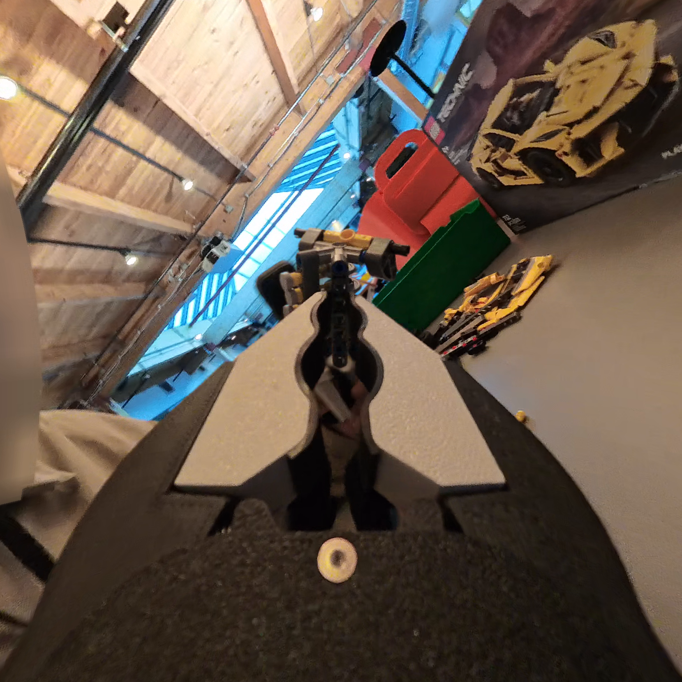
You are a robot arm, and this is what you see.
- Guess how far the green bin near (440, 274) is from the lens. In cm, please.
- Its depth is about 61.5cm.
- Compute the depth of the worktop near (632, 321) in camera coordinates. In cm, please.
- The camera is 23.1cm from the worktop near (632, 321).
- When you look at this photo, can you tell me which of the two, the grey-and-yellow brick assembly near (336, 255) or the point at (347, 514), is positioned farther away from the camera that took it?
- It's the point at (347, 514).
- camera to the point at (200, 107) distance pls
In cm, please.
- Maybe 363.2cm.
- Between the point at (550, 440) and the point at (668, 123), which is further from where the shot was taken?
- My answer is the point at (668, 123).
- Now determine: the point at (485, 391) or the point at (65, 139), which is farther from the camera?
- I'd go with the point at (65, 139).
- Distance, the worktop near (632, 321) to the green bin near (440, 274), in cm?
- Looks like 40.1cm.
